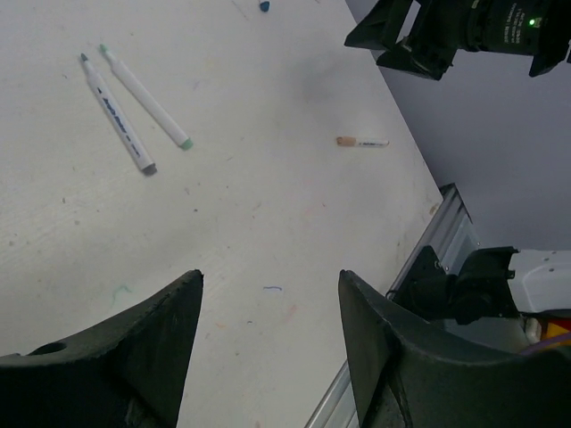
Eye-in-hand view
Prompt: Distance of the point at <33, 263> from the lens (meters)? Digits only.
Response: 0.240

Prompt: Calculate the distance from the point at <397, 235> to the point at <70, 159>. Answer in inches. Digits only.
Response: 17.6

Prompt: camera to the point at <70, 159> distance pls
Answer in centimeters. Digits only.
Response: 26.9

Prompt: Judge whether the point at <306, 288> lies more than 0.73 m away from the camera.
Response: No

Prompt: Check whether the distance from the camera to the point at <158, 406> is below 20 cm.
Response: Yes

